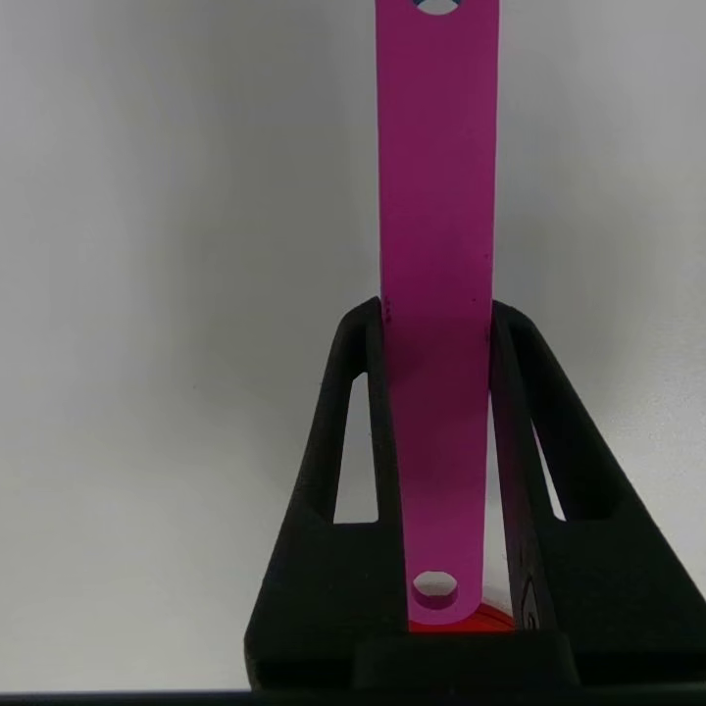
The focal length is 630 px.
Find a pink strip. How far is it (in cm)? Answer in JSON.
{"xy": [433, 50], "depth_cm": 10.2}
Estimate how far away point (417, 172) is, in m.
0.109
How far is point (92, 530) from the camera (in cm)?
17.3
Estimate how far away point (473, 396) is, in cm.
12.2
